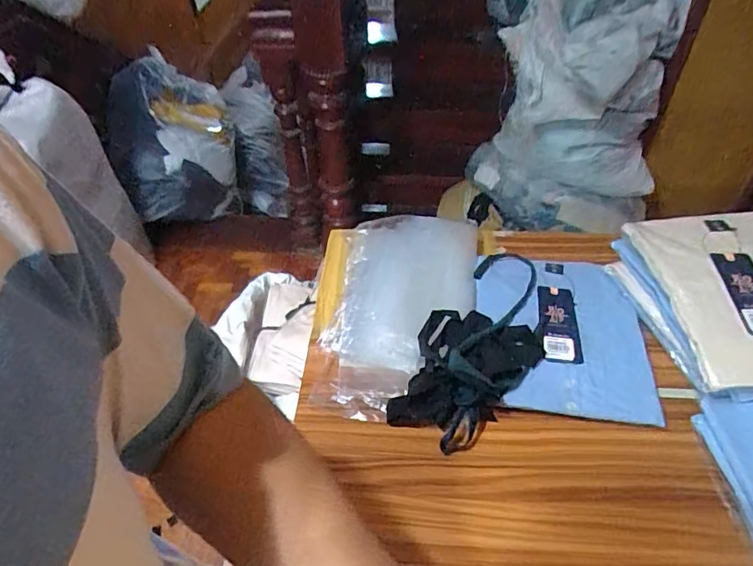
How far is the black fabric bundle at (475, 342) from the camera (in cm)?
64.5
